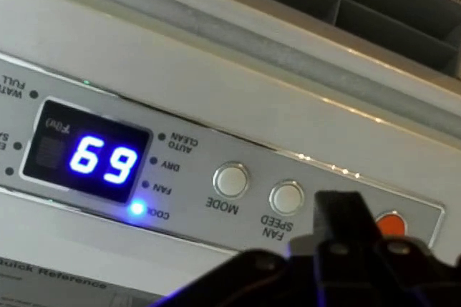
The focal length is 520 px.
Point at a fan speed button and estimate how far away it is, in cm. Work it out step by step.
Position in the image: (286, 197)
Endpoints: (274, 210), (299, 185)
Size in pixels = √((299 - 274)² + (210 - 185)²) = 35 px
Actual size ≈ 1.5 cm
Depth = focal length · actual size / size in pixels = 520 · 1.5 / 35 = 22.3 cm
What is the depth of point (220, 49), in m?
0.21
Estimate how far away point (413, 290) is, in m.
0.11
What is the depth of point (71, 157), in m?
0.20
